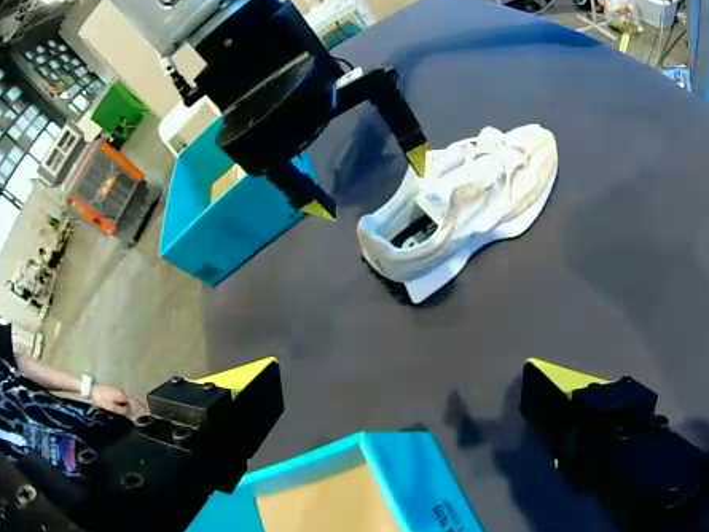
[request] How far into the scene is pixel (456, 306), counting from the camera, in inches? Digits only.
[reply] 15.0
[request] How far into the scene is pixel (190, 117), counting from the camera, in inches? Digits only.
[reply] 77.3
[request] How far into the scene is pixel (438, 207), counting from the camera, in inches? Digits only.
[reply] 13.4
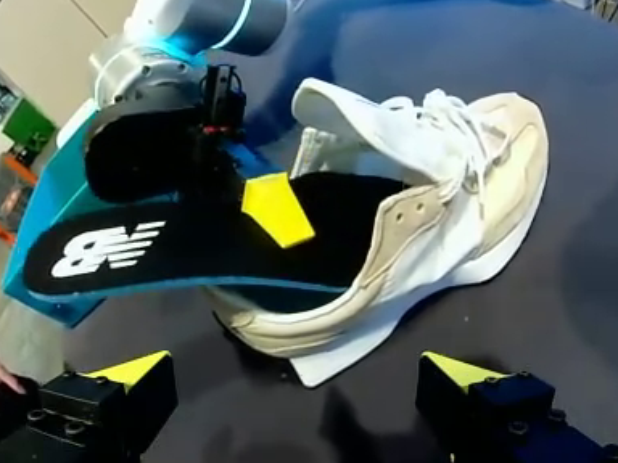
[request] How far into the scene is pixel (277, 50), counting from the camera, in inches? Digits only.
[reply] 23.8
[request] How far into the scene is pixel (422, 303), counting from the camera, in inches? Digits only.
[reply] 9.4
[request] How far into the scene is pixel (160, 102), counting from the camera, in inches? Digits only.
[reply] 8.1
